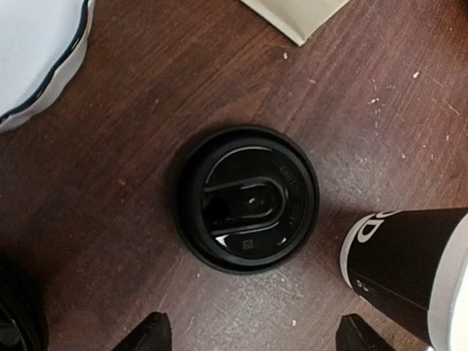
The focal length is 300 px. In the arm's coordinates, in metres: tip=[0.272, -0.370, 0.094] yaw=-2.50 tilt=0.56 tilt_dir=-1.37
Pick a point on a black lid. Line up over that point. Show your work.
Black lid: at (246, 209)
Spot straight below the gripper: (219, 273)
Gap right in the image: about 0.014 m
Gap up in the image: about 0.040 m
Image right, in the arm's axes = (cos(yaw), sin(yaw)) = (cos(-2.50), sin(-2.50)) = (-0.801, -0.598)
Image up, in the arm's axes = (-sin(yaw), cos(yaw)) = (0.598, -0.801)
Move = gap right * image right + gap up * image up = 0.014 * (-0.801, -0.598) + 0.040 * (0.598, -0.801) = (0.013, -0.040) m
New position = tip + move = (0.272, -0.370) + (0.013, -0.040) = (0.285, -0.410) m
Length of the move = sqrt(0.013^2 + (-0.040)^2) = 0.042 m
Lined up before moving (within 0.02 m)? 0.042 >= 0.02, so no
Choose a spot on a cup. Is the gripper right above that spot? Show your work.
Cup: at (443, 271)
Spot straight below the gripper: (219, 273)
Gap right in the image: about 0.076 m
Gap up in the image: about 0.015 m
Image right, in the arm's axes = (cos(yaw), sin(yaw)) = (cos(-2.50), sin(-2.50)) = (-0.801, -0.598)
Image up, in the arm's axes = (-sin(yaw), cos(yaw)) = (0.598, -0.801)
Move = gap right * image right + gap up * image up = 0.076 * (-0.801, -0.598) + 0.015 * (0.598, -0.801) = (-0.052, -0.057) m
New position = tip + move = (0.272, -0.370) + (-0.052, -0.057) = (0.220, -0.427) m
Length of the move = sqrt((-0.052)^2 + (-0.057)^2) = 0.077 m
Lined up (within 0.02 m)? 0.077 >= 0.02, so no
